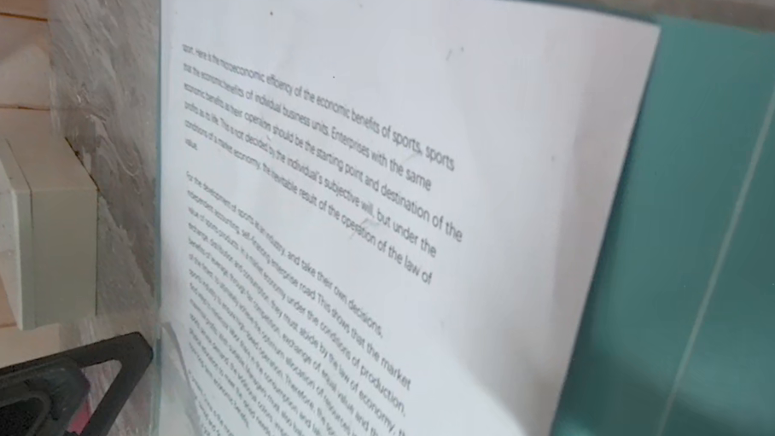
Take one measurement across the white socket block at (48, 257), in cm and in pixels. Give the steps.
Actual span ≈ 11.0 cm
Endpoints: (41, 138), (53, 323)
Span in the image = √((53 - 41)² + (323 - 138)²) = 185 px
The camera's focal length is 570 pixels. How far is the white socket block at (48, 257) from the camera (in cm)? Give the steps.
Depth = focal length × actual span / span in the image = 570 × 11.0 / 185 = 33.9 cm
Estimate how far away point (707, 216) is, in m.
0.083
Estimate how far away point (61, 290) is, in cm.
34.8
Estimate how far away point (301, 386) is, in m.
0.175
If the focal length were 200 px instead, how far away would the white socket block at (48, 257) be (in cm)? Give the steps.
Depth = focal length × actual span / span in the image = 200 × 11.0 / 185 = 11.9 cm
